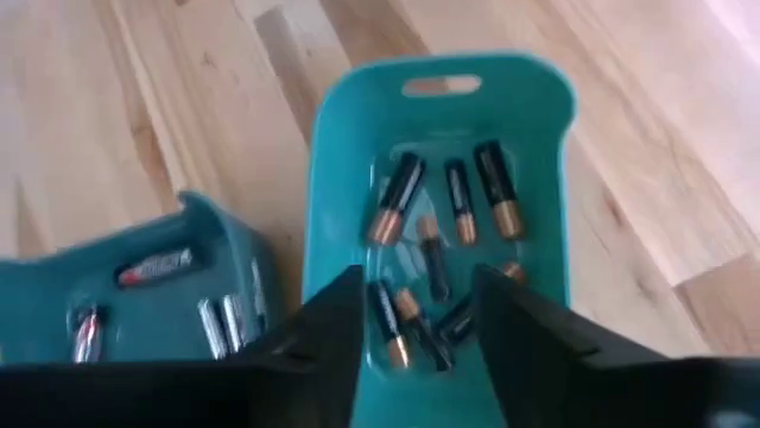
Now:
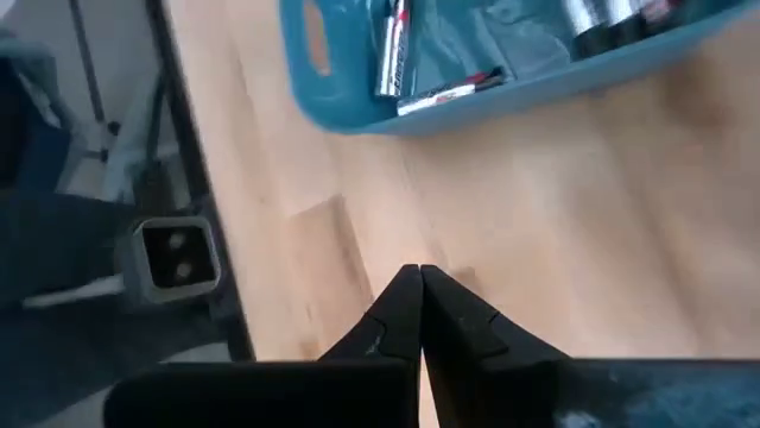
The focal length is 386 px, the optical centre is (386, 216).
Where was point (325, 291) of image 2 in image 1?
out of view
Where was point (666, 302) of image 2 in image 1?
out of view
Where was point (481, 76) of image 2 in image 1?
hidden
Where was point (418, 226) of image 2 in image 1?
out of view
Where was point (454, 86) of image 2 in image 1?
hidden
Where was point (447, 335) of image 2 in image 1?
on the gripper
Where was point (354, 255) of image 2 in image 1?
out of view
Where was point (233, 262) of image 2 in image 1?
out of view
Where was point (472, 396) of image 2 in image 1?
on the gripper
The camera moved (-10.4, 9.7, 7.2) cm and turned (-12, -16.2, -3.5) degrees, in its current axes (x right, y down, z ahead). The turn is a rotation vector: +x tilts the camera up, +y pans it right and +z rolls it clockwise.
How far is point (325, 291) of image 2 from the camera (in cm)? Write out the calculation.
Same point in image 1: out of view, so can't triangulate
Depth ≈ 22.6 cm
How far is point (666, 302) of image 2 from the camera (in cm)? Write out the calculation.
Same point in image 1: out of view, so can't triangulate
Depth ≈ 15.4 cm
